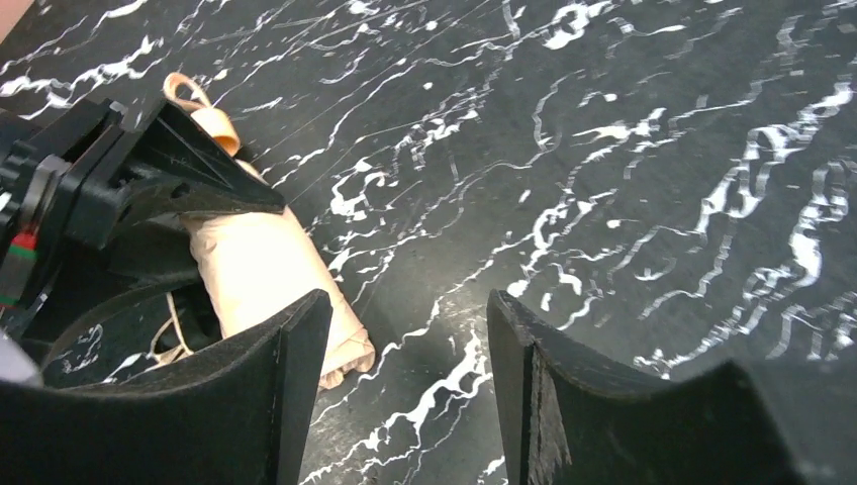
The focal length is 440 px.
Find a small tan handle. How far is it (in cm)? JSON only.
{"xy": [218, 121], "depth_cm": 26.8}
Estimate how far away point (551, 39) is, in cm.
31.1
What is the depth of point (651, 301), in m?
0.269
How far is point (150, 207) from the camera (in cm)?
17.1
